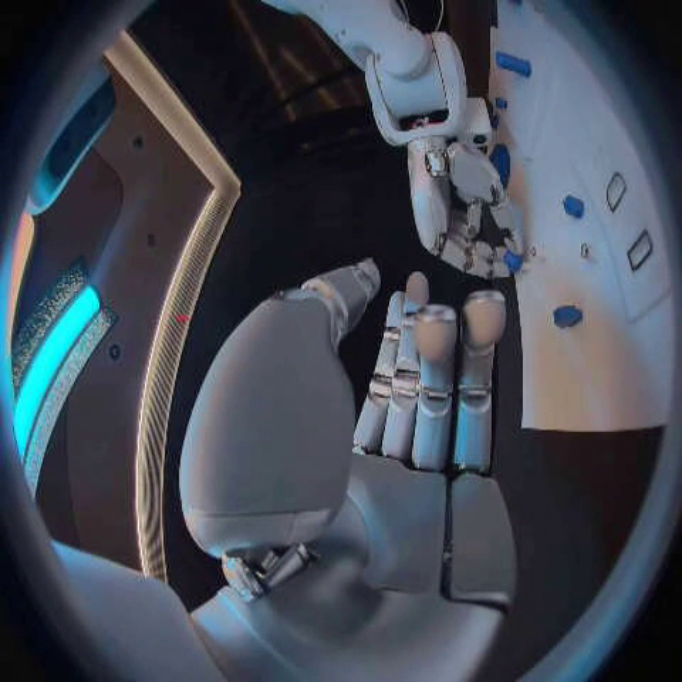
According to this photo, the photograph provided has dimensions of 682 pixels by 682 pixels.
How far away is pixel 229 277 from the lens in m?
1.052

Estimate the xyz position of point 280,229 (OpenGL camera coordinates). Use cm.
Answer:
(-36.9, 51.7, -100.1)

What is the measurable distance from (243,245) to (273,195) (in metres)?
0.363

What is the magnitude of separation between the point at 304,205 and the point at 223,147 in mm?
1051

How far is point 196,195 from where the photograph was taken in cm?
103.9

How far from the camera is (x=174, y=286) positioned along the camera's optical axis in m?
0.956

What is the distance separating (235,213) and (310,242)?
956mm

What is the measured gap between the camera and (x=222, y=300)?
1.015 m

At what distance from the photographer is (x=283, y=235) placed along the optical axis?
0.976m

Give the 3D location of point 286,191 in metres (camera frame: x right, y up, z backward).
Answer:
(-0.393, 0.810, -1.109)

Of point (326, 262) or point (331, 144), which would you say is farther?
point (331, 144)

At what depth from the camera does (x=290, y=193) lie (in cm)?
107.9

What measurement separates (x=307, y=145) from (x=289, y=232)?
0.736m

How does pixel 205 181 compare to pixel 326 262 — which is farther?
pixel 205 181

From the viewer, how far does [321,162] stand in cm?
107.4

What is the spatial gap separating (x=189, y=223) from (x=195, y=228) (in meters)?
0.053

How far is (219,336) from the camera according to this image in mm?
943

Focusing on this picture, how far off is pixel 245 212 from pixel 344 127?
35.07 inches

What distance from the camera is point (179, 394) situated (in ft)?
3.155

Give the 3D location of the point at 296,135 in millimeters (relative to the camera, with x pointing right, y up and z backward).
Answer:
(-365, 1239, -1101)
